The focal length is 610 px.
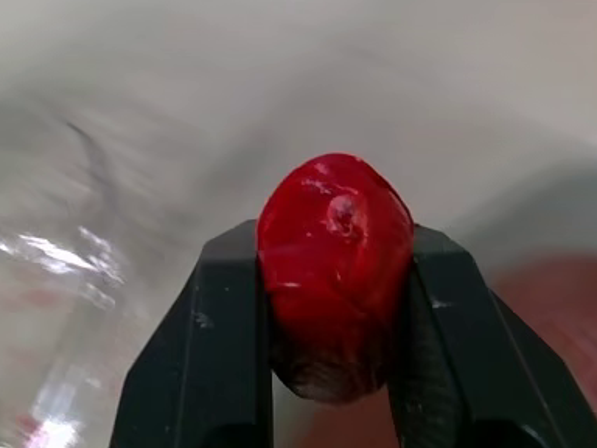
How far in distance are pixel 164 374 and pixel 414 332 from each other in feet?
0.096

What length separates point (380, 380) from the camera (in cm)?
7.9

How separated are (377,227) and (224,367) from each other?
2.5 centimetres

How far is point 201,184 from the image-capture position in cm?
27.8

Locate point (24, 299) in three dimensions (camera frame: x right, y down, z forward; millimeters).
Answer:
(-120, 33, 262)

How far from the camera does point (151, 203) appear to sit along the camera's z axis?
0.904 feet

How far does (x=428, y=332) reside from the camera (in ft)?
0.227

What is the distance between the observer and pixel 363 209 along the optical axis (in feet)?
0.250

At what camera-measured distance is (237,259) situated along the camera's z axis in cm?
7.6

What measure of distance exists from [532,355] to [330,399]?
0.027 metres

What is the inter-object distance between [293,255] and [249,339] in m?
0.014

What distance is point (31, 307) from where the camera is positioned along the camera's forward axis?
259 mm

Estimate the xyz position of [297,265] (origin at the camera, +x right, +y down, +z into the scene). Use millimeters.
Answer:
(0, 5, 74)

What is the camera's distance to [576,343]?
0.188m

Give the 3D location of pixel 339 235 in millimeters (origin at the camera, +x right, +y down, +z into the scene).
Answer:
(5, 1, 75)

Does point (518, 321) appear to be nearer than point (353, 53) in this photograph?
Yes

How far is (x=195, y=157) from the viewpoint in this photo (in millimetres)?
289

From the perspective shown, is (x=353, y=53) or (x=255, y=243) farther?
(x=353, y=53)

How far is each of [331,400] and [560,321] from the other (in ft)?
0.441
